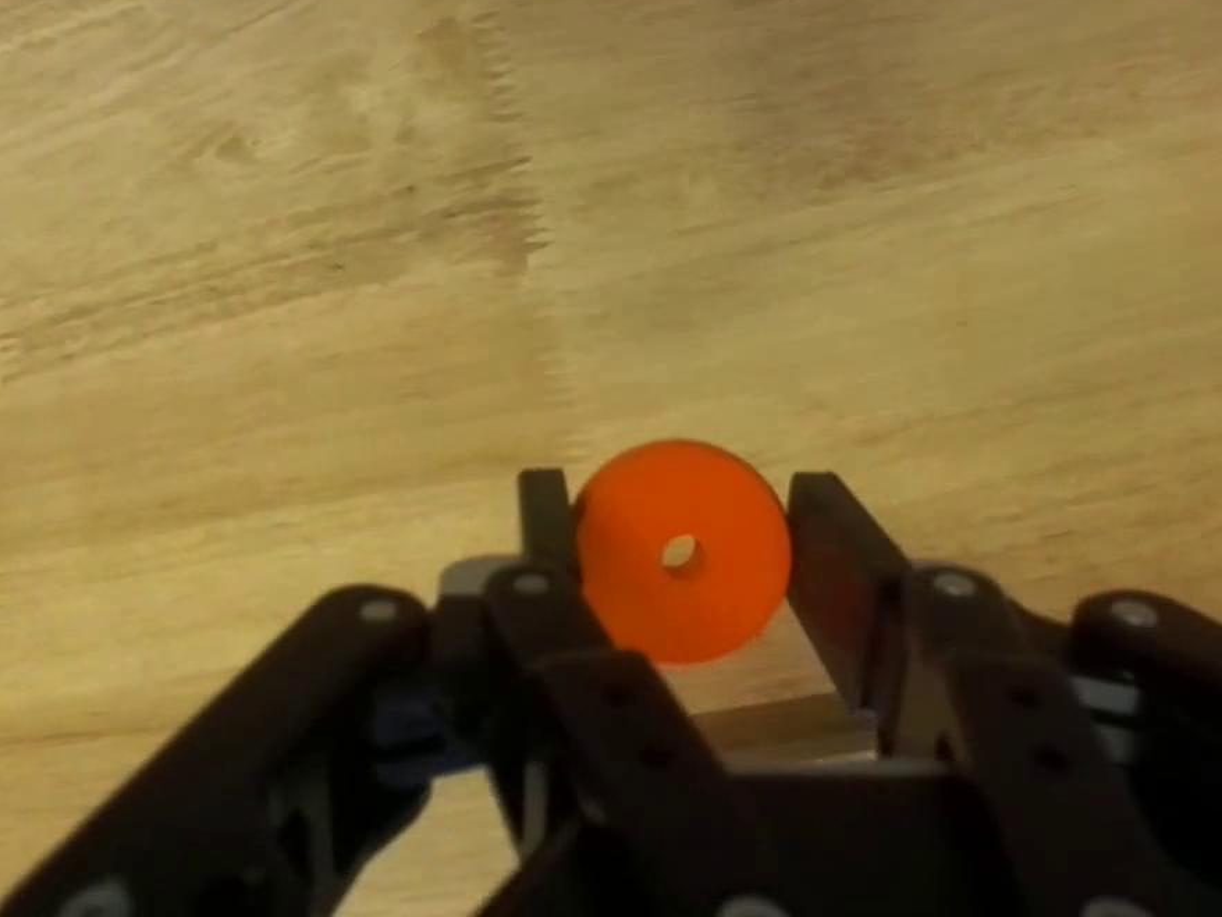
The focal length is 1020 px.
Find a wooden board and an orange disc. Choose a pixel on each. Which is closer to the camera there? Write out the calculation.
Wooden board: pixel (324, 216), depth ≈ 23.3 cm
Orange disc: pixel (684, 539), depth ≈ 16.6 cm
Comparison: 16.6 < 23.3
Answer: orange disc
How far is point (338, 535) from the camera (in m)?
0.240
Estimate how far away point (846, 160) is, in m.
0.217
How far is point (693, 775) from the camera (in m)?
0.086
